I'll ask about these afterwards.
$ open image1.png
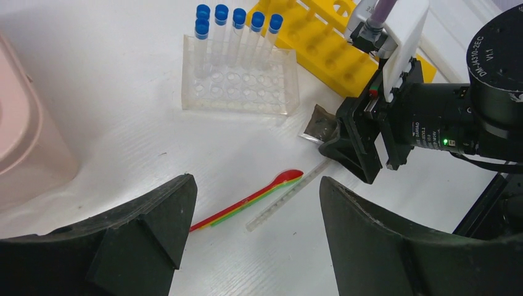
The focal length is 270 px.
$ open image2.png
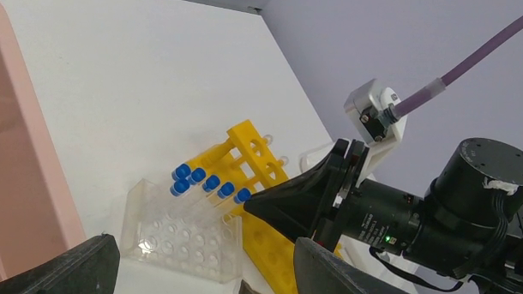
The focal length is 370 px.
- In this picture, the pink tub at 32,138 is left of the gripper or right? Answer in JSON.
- {"value": "left"}
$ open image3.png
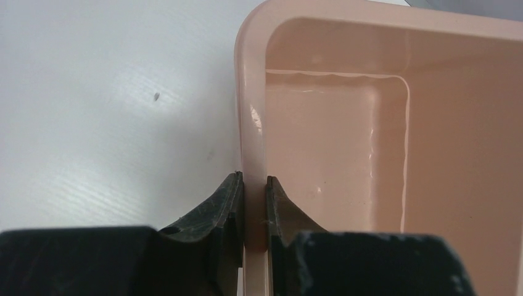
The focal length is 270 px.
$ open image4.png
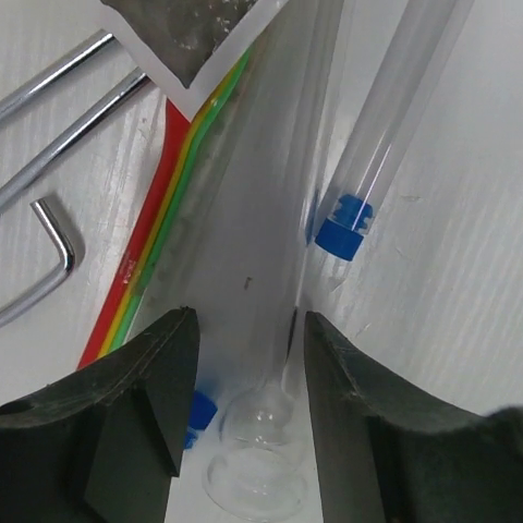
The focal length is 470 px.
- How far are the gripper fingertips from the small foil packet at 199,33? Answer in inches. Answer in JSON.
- {"value_in": 3.2}
